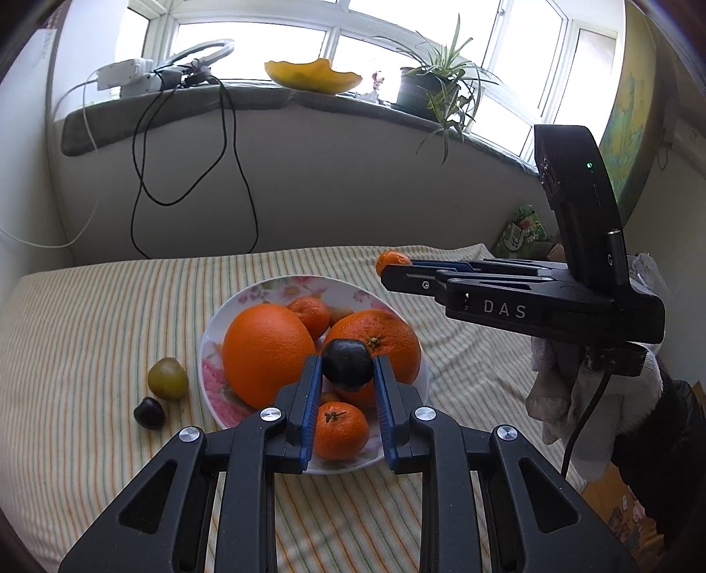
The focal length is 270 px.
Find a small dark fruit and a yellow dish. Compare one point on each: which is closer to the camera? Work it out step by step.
Small dark fruit: pixel (347, 361), depth ≈ 11.4 cm
Yellow dish: pixel (314, 76), depth ≈ 33.1 cm
Comparison: 11.4 < 33.1
Closer: small dark fruit
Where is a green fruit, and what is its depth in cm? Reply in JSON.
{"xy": [167, 381], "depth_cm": 15.5}
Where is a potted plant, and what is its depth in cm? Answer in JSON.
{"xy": [440, 90], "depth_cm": 37.2}
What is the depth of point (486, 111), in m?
1.194
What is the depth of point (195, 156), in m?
0.344
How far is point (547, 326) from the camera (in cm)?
8.7
